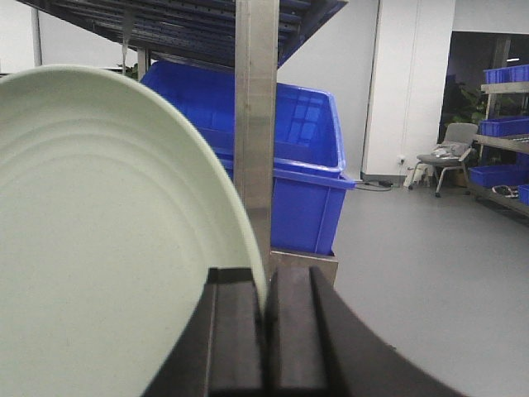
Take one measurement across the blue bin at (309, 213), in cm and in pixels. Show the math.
Real size ~ 14.3 cm
Opposite edges: (305, 252), (314, 175)
Size in pixels = sqrt((314 - 305)**2 + (252 - 175)**2) = 78 px
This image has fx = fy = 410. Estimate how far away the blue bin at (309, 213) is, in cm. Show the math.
Distance from the camera = focal length * real size / size in pixels = 410 * 14.3 / 78 = 75.2 cm
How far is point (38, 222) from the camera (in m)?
0.164
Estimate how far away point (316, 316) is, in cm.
9.0
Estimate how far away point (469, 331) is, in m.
1.862
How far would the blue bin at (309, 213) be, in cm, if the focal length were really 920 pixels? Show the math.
Distance from the camera = focal length * real size / size in pixels = 920 * 14.3 / 78 = 168.7 cm
